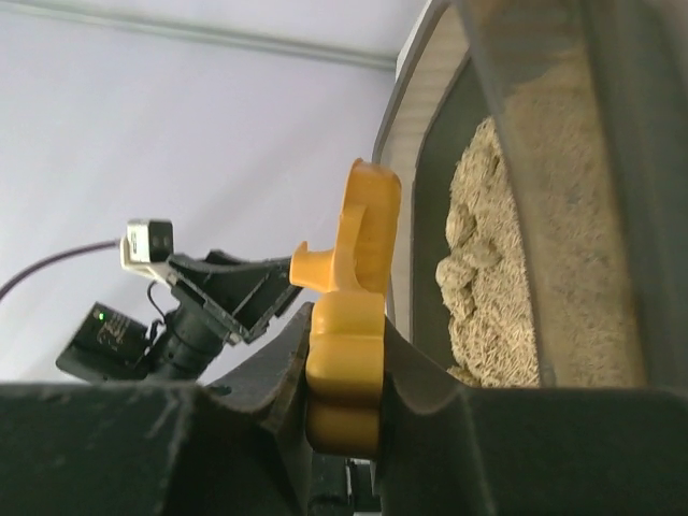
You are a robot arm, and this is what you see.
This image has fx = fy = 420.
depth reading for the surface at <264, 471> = 6.4 cm
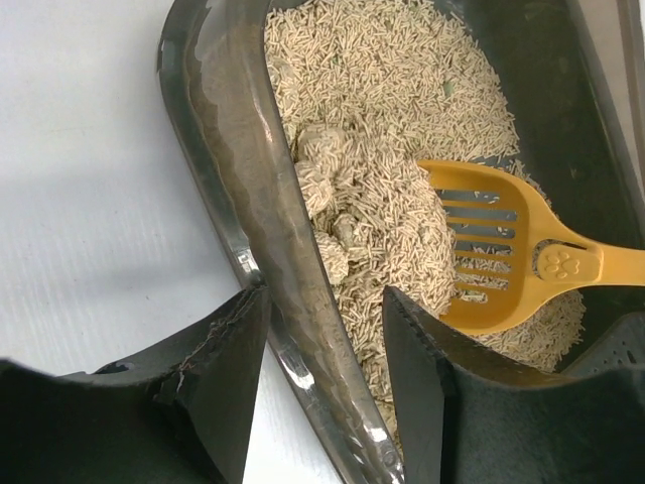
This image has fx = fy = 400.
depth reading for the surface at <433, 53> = 28.3 cm
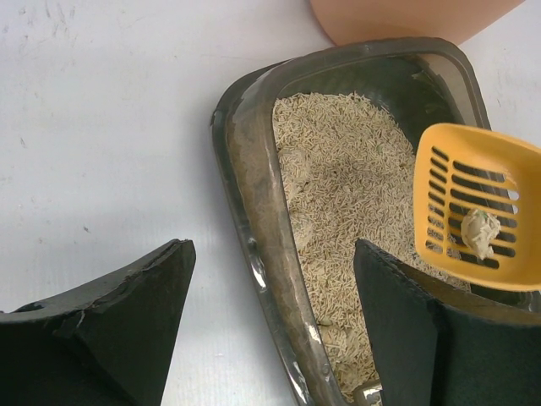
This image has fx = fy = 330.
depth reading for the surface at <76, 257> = 27.6 cm
